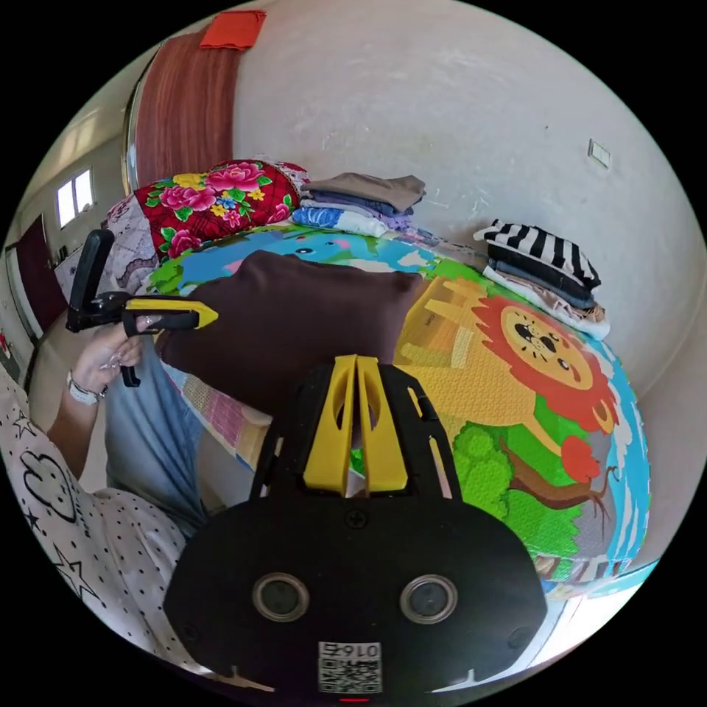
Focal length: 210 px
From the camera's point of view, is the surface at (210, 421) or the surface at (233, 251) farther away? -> The surface at (233, 251).
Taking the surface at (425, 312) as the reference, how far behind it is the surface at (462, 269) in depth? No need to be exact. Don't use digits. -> Nine inches.
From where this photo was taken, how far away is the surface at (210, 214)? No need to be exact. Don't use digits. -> Twenty-four inches.
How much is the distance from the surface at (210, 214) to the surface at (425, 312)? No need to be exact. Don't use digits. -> Thirty-seven inches.
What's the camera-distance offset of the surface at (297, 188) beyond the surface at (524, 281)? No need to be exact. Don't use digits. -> Fourteen inches.
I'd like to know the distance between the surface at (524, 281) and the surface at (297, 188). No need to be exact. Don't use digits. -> Forty-seven inches.
